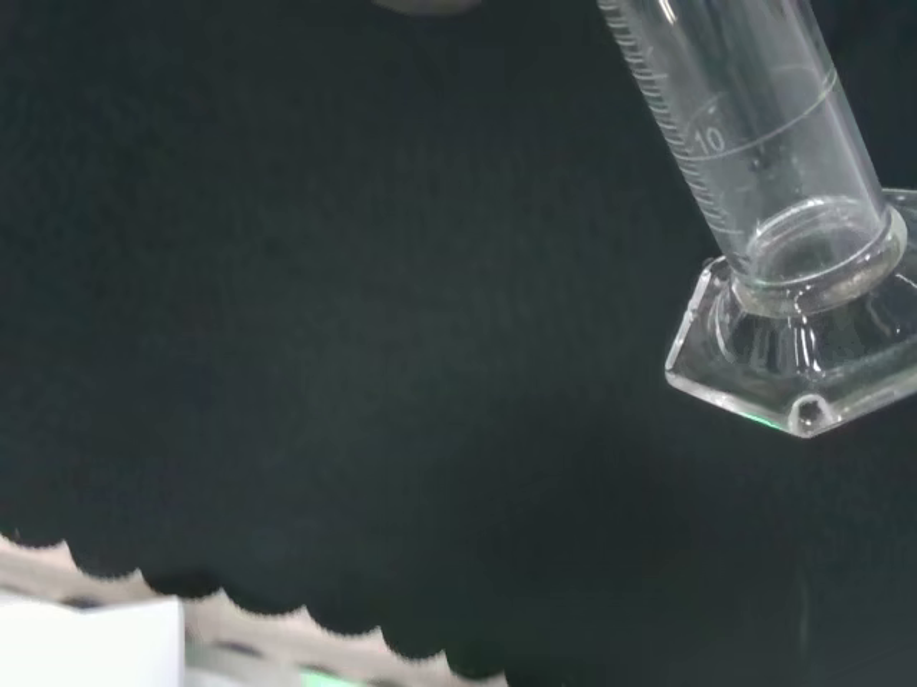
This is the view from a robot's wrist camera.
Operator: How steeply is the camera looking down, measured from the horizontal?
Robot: About 63°.
